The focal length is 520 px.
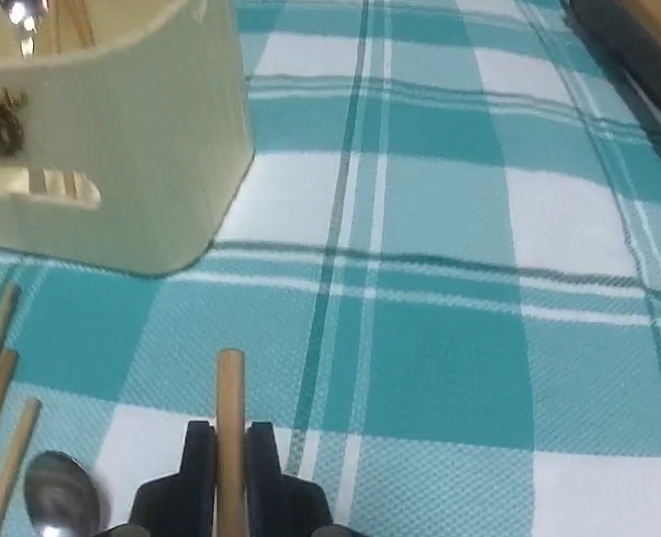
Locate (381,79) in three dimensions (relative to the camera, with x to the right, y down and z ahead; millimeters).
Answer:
(42, -140, 371)

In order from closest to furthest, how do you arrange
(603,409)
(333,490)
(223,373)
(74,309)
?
(223,373), (333,490), (603,409), (74,309)

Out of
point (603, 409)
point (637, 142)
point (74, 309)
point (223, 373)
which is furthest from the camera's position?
point (637, 142)

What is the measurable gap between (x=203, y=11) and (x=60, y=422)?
19.0 cm

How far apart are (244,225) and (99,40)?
0.153 metres

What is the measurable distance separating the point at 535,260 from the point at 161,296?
191 millimetres

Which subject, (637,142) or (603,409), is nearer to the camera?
(603,409)

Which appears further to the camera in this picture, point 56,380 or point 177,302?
point 177,302

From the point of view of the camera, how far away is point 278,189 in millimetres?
289

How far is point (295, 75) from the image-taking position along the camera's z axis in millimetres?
376

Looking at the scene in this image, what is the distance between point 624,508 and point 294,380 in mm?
154

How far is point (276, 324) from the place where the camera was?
0.232 meters

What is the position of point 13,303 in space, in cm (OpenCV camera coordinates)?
(-16.3, 1.7, 23.2)

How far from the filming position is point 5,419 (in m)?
0.192

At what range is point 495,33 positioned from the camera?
0.444m

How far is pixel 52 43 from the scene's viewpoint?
9.67 inches

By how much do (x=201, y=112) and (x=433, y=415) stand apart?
6.46 inches

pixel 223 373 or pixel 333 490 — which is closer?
pixel 223 373

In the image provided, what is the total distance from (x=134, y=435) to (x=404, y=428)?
0.360 ft

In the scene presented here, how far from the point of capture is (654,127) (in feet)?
1.179

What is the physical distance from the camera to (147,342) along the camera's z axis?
0.223m

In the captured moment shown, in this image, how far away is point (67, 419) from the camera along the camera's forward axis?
19.5 centimetres

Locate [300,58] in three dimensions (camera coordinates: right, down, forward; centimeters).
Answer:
(-1.8, -16.8, 39.3)
